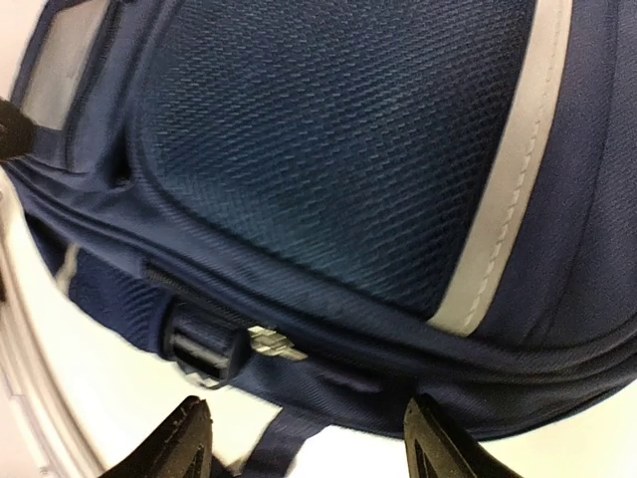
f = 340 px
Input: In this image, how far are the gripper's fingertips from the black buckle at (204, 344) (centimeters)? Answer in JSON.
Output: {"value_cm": 5.6}
